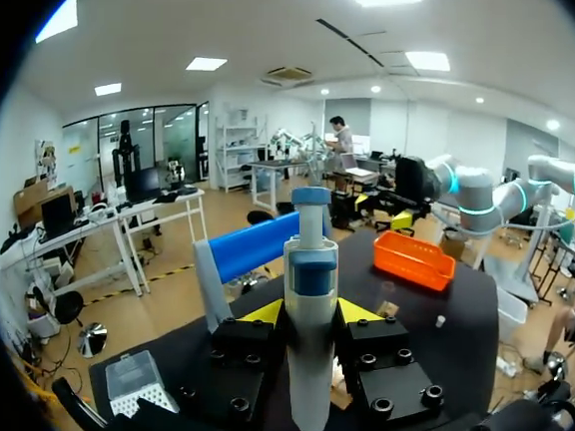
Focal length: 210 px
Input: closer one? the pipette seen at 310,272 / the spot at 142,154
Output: The pipette seen at 310,272
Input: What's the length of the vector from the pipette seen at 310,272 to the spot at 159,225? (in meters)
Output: 3.177 m
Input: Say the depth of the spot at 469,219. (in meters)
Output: 0.372 m
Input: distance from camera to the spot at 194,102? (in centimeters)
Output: 480.1 cm
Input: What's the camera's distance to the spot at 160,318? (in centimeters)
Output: 128.4 cm
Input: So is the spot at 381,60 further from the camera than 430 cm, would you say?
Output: No
